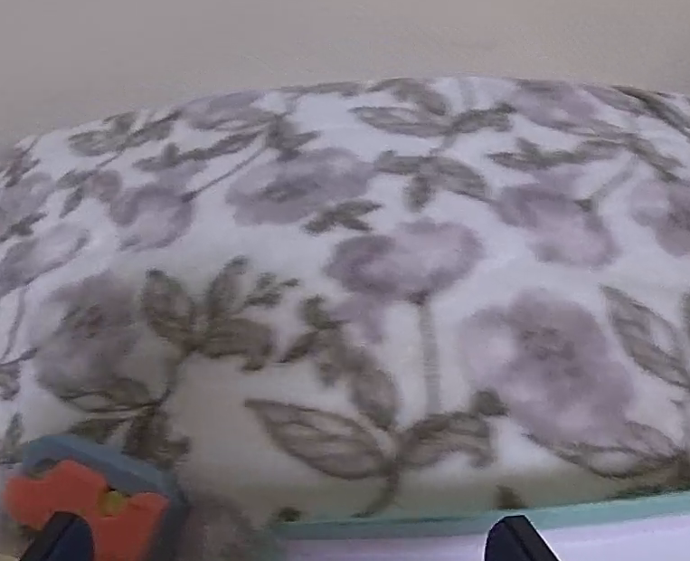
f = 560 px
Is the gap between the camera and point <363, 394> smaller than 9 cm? no
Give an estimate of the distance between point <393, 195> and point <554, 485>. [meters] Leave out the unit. 0.160
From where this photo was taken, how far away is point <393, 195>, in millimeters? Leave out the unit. 279
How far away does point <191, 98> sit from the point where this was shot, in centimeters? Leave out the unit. 37.9
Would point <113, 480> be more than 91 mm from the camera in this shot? yes
